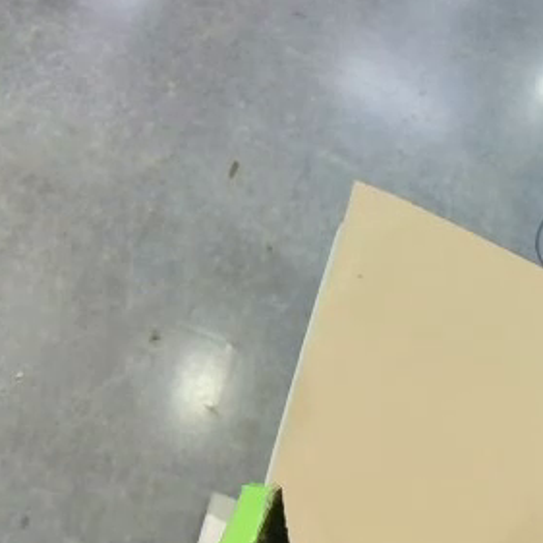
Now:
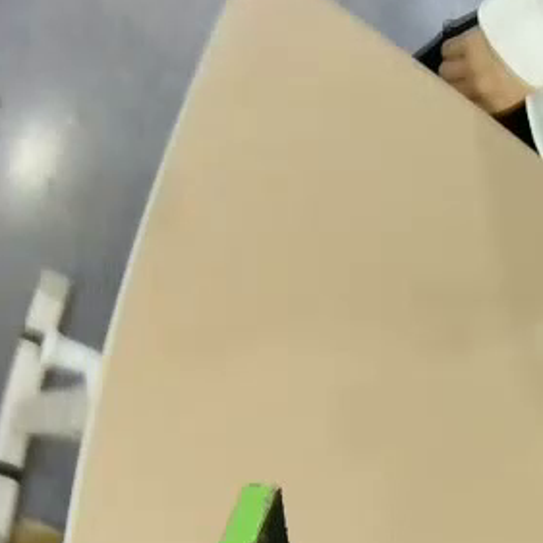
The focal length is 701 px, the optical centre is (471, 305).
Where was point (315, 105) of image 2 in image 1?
[435, 320]
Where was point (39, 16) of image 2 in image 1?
[186, 252]
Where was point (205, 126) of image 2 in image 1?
[329, 352]
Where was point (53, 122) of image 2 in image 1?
[210, 352]
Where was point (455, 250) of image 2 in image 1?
out of view
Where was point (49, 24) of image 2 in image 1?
[196, 259]
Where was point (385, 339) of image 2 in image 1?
[527, 537]
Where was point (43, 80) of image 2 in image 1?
[196, 313]
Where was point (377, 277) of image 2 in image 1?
[514, 478]
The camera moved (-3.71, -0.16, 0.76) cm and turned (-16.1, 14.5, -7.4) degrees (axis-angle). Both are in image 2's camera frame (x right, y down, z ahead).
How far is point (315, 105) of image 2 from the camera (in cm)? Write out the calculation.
In image 1: (435, 320)
Lens distortion: too large to triangulate
Estimated depth ≈ 47.0 cm
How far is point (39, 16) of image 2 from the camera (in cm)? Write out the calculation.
In image 1: (186, 252)
Lens distortion: too large to triangulate
Estimated depth ≈ 104.1 cm
